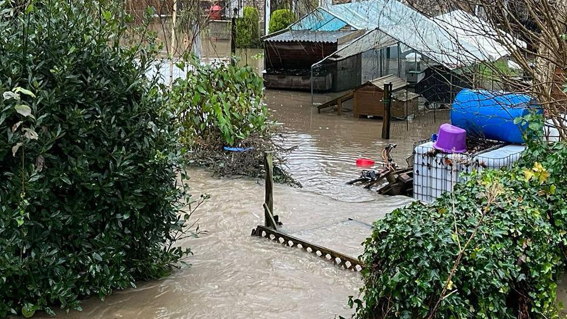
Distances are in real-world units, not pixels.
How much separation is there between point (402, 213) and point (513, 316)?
1.15 meters

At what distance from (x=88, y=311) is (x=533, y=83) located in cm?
552

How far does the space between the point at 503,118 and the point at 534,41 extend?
20.6 ft

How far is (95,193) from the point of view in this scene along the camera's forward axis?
21.5 feet

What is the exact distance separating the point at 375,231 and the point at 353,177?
25.9 feet

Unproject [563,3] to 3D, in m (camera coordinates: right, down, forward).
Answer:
(3.02, -1.69, 9.44)

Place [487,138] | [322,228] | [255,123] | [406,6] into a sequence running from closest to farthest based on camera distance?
[322,228] < [255,123] < [487,138] < [406,6]

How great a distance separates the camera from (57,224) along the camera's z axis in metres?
6.40

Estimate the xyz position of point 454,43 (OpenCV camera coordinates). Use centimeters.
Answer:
(218, -149, 1105)

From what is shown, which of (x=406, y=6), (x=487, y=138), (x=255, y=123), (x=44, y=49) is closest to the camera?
(x=44, y=49)

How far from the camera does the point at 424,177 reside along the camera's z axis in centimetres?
1125

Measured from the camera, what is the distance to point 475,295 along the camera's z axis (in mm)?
5896

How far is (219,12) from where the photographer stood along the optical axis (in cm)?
2458

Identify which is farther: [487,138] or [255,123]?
[487,138]

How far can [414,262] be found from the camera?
5808 mm

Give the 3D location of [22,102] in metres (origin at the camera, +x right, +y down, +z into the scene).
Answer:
(-1.91, -0.42, 6.09)

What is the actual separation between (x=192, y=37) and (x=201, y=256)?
22.4 ft

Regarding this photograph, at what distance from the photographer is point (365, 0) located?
2444cm

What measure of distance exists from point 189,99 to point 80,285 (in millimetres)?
6698

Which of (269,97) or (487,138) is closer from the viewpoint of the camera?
(487,138)

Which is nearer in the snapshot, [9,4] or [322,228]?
[9,4]

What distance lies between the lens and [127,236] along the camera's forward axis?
22.6 ft

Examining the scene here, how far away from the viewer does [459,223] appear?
612 cm
